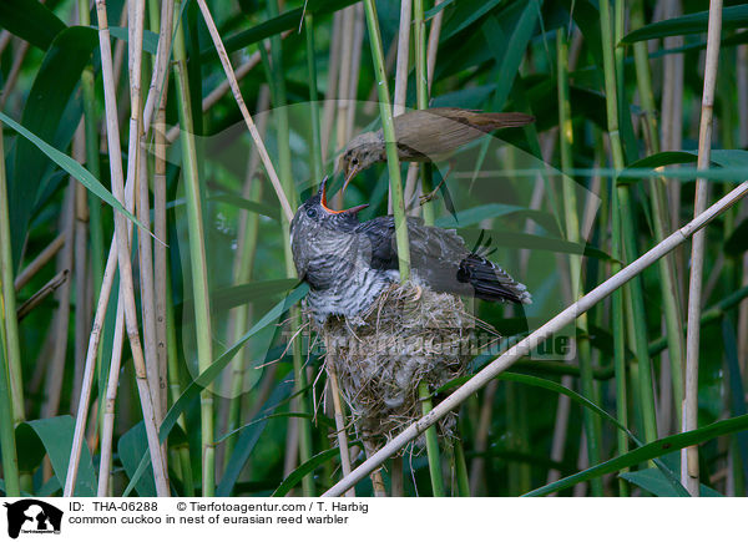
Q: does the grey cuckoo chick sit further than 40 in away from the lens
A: no
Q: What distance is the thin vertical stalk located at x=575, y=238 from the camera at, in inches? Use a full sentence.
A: Seen from the camera, the thin vertical stalk located at x=575, y=238 lies at a depth of 28.3 in.
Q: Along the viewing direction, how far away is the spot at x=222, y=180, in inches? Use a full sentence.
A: Along the camera's viewing axis, the spot at x=222, y=180 is 27.7 in out.
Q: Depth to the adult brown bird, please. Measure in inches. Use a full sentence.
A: The adult brown bird has a depth from the camera of 26.1 in.
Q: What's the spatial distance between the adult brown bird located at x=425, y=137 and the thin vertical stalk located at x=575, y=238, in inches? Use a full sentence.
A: The adult brown bird located at x=425, y=137 and the thin vertical stalk located at x=575, y=238 sit about 5.2 in from each other.
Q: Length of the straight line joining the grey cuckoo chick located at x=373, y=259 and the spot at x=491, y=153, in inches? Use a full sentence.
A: The real-world distance between the grey cuckoo chick located at x=373, y=259 and the spot at x=491, y=153 is approximately 4.2 in.
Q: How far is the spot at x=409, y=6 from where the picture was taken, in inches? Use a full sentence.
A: The image puts the spot at x=409, y=6 at a depth of 25.2 in.
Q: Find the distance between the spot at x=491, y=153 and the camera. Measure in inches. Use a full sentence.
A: Along the camera's viewing axis, the spot at x=491, y=153 is 27.9 in out.
